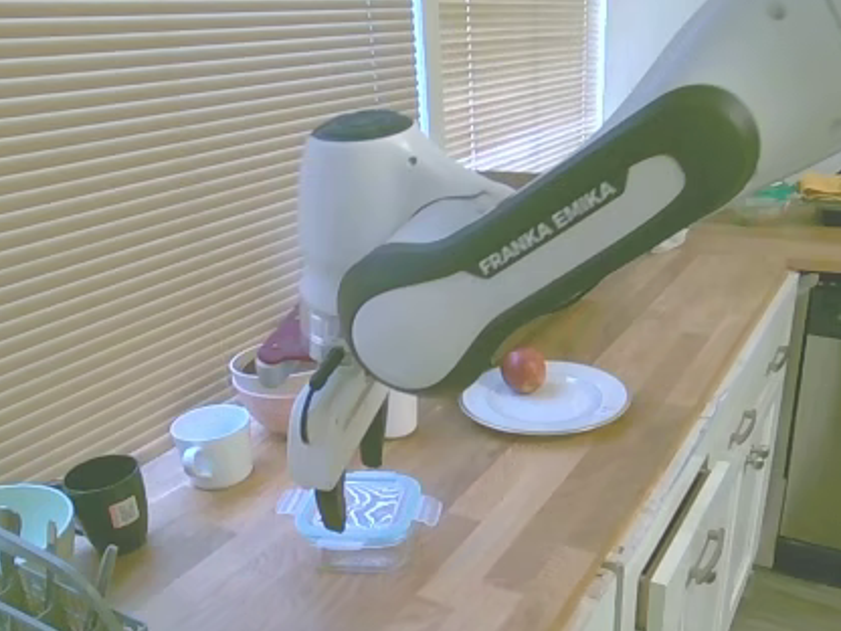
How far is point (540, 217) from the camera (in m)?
0.405
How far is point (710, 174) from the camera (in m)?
0.375
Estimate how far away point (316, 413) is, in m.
0.573
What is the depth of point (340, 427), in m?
0.590
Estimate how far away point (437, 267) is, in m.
0.436
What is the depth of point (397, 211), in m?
0.532
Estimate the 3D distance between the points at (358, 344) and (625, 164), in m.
0.182
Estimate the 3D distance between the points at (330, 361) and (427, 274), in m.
0.168
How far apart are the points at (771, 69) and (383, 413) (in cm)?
44.9
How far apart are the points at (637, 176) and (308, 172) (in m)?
0.239
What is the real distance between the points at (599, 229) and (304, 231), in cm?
23.8
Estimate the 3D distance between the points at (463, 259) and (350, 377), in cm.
19.7
